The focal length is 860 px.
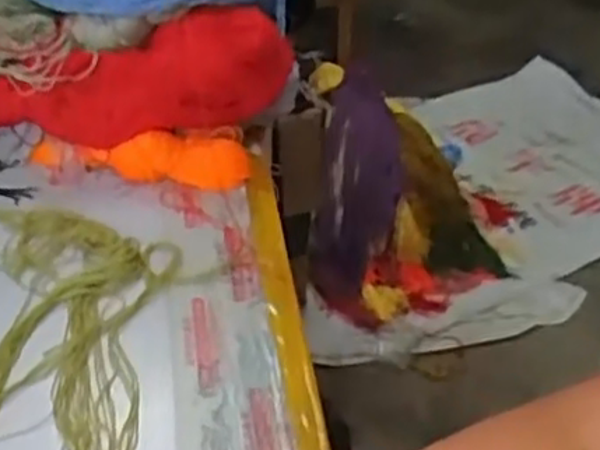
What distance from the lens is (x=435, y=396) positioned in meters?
1.321

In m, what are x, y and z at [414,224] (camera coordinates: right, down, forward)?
(0.179, 0.000, 1.437)

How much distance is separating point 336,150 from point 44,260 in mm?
851

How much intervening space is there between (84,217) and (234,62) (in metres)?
0.169

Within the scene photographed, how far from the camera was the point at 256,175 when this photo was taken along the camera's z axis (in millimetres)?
694

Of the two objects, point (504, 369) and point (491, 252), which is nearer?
point (504, 369)

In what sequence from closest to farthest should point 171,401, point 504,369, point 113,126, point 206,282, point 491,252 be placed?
1. point 171,401
2. point 206,282
3. point 113,126
4. point 504,369
5. point 491,252

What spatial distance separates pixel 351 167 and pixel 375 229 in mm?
112

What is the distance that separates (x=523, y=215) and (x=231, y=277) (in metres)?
1.106

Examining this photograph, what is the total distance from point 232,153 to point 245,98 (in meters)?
0.044

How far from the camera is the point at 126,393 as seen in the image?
517 millimetres

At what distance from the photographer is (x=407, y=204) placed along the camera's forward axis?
4.640 ft

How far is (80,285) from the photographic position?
1.896ft

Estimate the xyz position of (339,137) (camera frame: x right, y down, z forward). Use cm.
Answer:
(5.9, -14.0, 142.8)

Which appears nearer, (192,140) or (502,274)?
(192,140)

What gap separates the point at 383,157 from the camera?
1.438 meters

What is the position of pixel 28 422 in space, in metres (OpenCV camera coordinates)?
(-0.161, 0.119, 0.492)

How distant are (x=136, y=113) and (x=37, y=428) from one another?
0.271 m

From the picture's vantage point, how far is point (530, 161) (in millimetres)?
1755

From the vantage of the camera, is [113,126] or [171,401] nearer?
[171,401]

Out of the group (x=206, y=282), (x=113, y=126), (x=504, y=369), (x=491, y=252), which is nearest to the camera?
(x=206, y=282)

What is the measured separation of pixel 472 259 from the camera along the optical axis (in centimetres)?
151.0

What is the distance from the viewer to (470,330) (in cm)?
140.1
